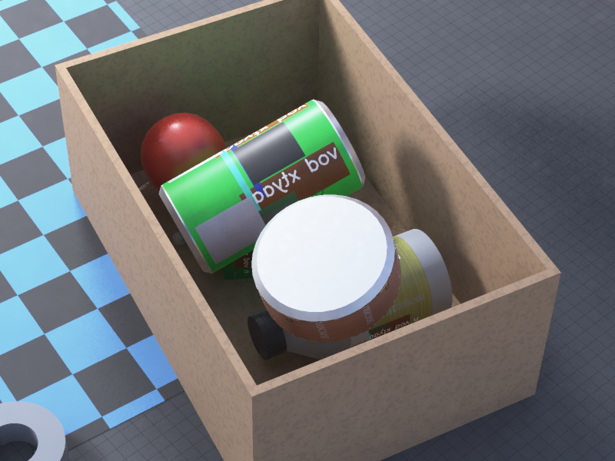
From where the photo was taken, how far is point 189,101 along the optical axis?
1.069 m

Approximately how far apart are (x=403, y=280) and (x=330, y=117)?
114mm

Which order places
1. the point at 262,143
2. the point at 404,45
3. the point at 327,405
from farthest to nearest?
1. the point at 404,45
2. the point at 262,143
3. the point at 327,405

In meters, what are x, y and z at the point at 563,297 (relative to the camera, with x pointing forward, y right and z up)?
(1.024, 0.174, -0.046)

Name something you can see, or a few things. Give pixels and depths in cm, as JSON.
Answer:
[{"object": "can", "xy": [260, 183], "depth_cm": 95.3}]

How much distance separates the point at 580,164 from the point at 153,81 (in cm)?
32.0

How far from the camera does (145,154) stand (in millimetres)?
1015

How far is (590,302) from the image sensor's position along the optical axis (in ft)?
3.352

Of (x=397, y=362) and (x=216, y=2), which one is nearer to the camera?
(x=397, y=362)

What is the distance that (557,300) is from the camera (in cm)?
102.2

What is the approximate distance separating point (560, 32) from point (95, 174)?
0.423 m

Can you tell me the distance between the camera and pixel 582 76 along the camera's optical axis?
117.6 centimetres

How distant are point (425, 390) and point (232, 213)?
16.7 cm

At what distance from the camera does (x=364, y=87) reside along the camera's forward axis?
3.413ft

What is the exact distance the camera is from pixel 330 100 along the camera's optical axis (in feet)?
3.633

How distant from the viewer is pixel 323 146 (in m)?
0.956

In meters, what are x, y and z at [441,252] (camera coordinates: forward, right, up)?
(1.014, 0.090, -0.015)

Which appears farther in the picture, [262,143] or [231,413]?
[262,143]
